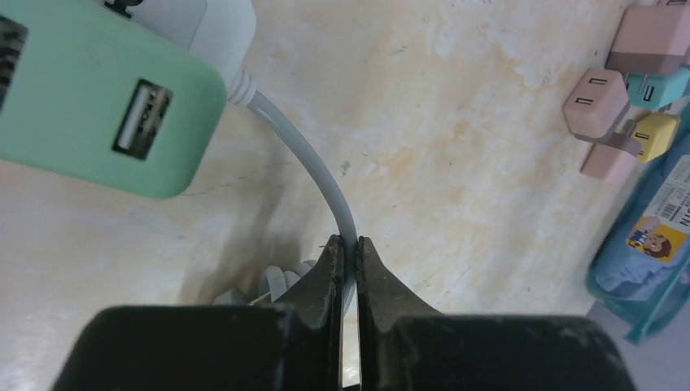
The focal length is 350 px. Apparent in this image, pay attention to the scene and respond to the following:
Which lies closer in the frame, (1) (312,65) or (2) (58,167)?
(2) (58,167)

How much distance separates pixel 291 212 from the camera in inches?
6.89

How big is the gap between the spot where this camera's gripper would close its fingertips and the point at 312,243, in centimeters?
4.7

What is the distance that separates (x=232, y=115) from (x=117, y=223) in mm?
60

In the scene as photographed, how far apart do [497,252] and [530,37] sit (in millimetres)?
178

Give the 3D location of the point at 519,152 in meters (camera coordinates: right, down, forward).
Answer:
(0.130, -0.033, 0.269)

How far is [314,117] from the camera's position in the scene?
16.1 cm

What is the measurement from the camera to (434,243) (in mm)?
254

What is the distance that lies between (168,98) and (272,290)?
116mm

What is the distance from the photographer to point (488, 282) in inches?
12.95

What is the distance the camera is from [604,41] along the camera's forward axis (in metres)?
0.272

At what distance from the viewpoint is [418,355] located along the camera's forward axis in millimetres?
31

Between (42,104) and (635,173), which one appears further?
(635,173)

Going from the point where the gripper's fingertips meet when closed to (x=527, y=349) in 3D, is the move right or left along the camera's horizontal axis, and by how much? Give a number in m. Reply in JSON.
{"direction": "right", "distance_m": 0.016}

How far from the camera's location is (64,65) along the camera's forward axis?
60mm

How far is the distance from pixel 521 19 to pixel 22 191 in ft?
0.835

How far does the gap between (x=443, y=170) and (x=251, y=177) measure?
12.5cm

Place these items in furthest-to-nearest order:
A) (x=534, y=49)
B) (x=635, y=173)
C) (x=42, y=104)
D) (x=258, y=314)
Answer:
(x=635, y=173)
(x=534, y=49)
(x=42, y=104)
(x=258, y=314)

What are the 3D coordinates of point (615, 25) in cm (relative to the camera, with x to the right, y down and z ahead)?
(20.7, -13.3, 27.2)

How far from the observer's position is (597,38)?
265 millimetres

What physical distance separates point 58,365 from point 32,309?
0.030 meters

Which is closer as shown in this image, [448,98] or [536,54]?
[448,98]

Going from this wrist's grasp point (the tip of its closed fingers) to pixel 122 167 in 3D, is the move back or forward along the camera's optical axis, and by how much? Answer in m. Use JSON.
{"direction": "back", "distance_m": 0.077}

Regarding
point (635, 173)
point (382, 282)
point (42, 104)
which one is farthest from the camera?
point (635, 173)

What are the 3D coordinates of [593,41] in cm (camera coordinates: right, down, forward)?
(18.4, -11.7, 26.4)

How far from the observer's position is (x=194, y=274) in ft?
0.523

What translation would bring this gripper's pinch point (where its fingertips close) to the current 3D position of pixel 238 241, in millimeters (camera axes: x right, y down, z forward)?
(-53, 2, 16)
